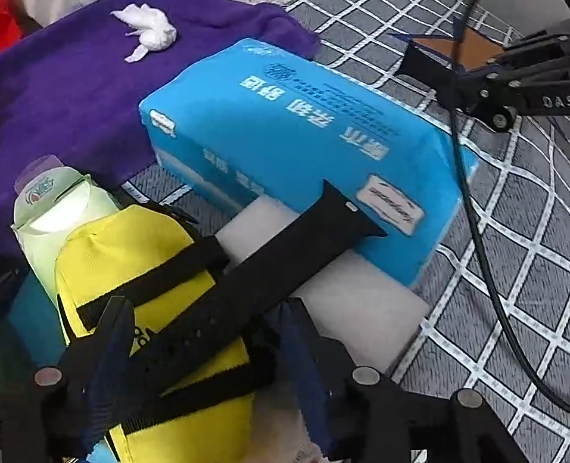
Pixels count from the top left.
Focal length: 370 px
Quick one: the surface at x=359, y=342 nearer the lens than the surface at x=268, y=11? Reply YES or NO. YES
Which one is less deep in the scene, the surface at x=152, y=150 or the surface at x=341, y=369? the surface at x=341, y=369
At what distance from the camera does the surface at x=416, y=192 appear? 5.6 in
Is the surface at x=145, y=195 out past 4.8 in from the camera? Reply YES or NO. YES
